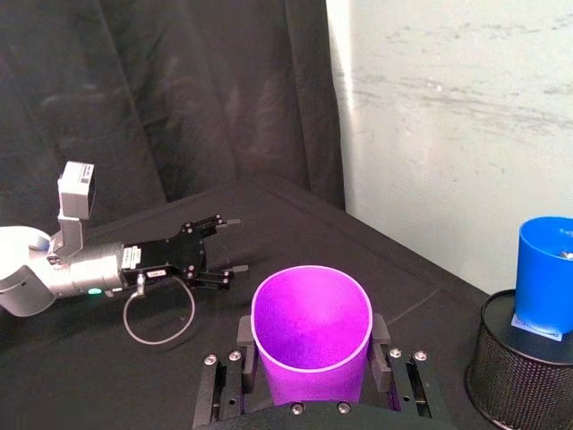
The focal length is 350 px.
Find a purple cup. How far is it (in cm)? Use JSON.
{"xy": [311, 313], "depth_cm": 17.3}
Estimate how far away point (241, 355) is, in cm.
14.3
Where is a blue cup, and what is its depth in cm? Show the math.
Location: (543, 287)
Endpoints: (544, 217), (544, 331)
Apparent size = 331 - 217 = 114 px
Physical size ≈ 9.4 cm
Depth = focal length · physical size / apparent size = 350 · 9.4 / 114 = 28.9 cm
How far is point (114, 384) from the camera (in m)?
0.41
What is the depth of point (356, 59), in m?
0.93
